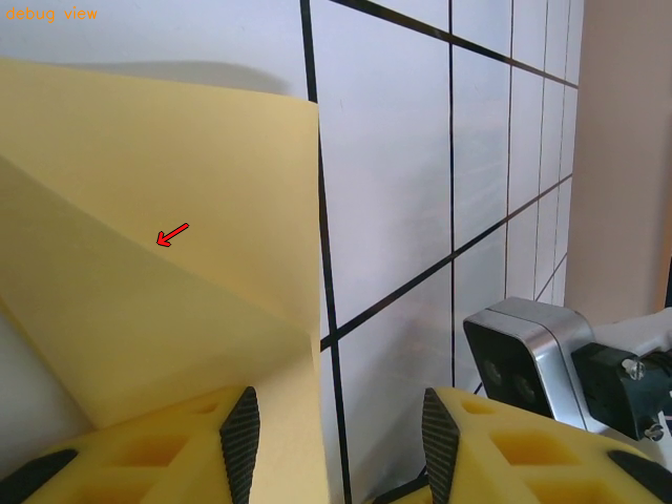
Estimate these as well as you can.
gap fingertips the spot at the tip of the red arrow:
0.053 m
